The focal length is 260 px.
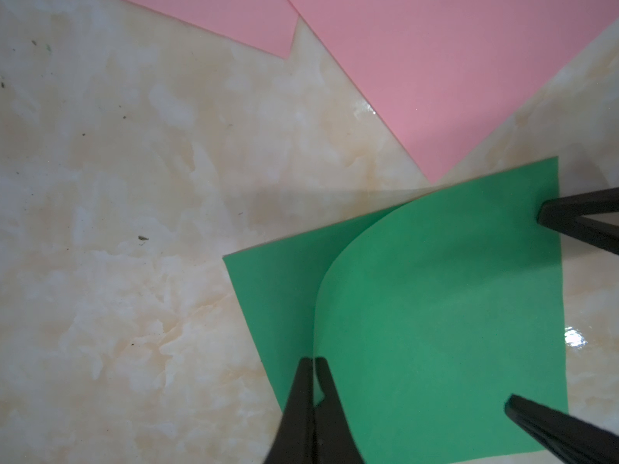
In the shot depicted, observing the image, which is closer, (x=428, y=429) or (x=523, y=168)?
(x=523, y=168)

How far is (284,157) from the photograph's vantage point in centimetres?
13.9

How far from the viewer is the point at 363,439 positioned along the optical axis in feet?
0.599

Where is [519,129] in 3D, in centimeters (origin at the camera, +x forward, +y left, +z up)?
(13.0, -10.8, 4.9)

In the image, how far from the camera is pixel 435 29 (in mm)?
119

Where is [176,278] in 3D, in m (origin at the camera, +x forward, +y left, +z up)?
(0.163, 0.082, -0.027)

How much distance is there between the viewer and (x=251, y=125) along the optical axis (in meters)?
0.136

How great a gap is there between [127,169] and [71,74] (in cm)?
4.9

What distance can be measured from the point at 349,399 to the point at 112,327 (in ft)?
0.536

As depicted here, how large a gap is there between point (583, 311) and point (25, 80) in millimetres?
336

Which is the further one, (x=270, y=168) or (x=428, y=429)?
(x=428, y=429)

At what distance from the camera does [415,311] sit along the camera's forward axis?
0.155 m

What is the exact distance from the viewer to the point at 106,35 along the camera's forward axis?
127 millimetres

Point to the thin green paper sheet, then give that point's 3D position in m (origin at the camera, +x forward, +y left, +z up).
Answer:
(428, 301), at (0.153, -0.070, -0.038)

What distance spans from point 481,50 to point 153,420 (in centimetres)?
30.0

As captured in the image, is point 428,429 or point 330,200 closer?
point 330,200

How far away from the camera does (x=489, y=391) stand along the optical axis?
169 millimetres

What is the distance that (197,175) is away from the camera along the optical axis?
0.144 metres
